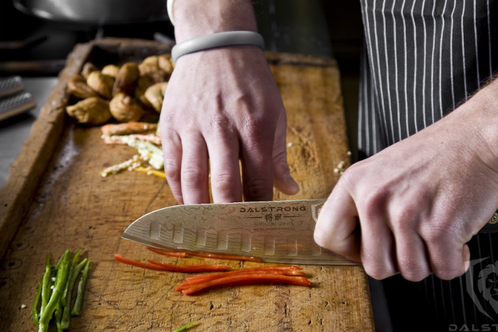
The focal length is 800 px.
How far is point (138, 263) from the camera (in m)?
0.612
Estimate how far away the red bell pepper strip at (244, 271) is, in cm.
60.7
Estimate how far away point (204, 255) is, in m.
0.619
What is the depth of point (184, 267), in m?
0.610
